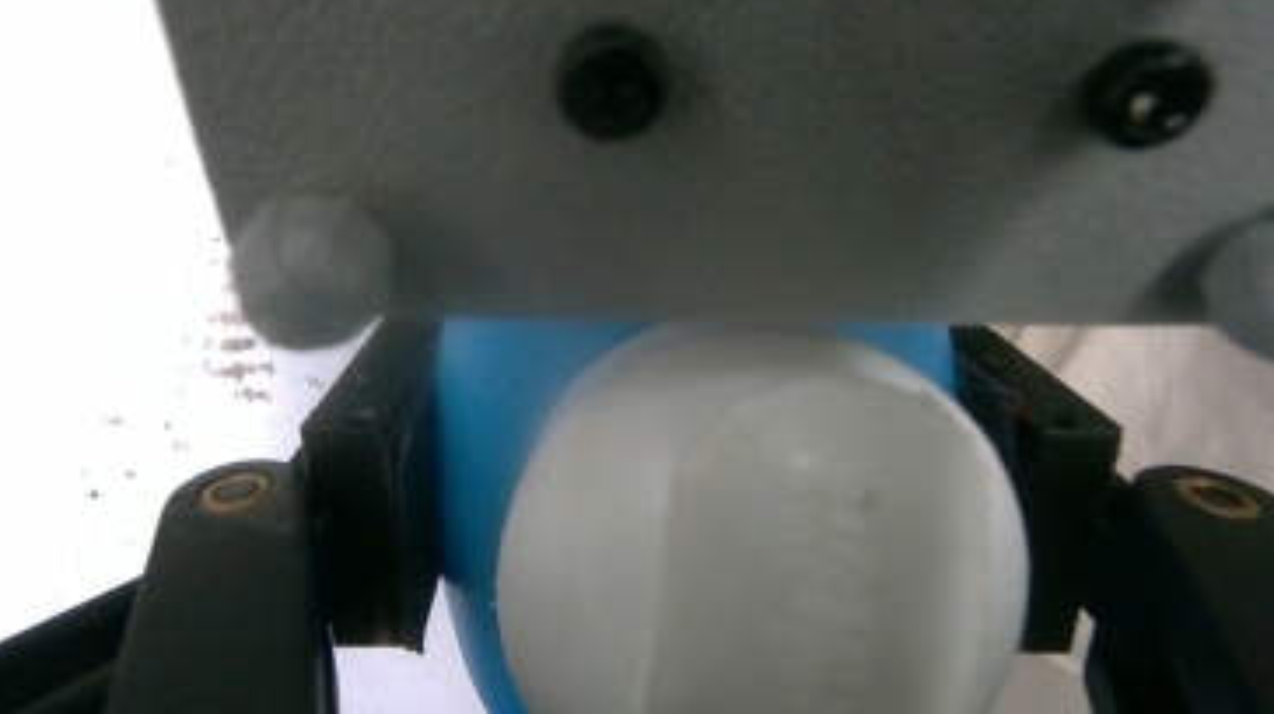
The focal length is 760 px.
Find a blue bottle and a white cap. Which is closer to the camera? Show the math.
Blue bottle: pixel (477, 435), depth ~ 7.9 cm
White cap: pixel (757, 530), depth ~ 5.4 cm
Depths: 5.4 < 7.9
Closer: white cap
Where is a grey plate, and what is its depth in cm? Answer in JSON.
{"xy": [698, 68], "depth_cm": 4.4}
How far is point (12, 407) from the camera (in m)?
0.325
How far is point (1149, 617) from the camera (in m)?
0.066
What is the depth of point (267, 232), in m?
0.048
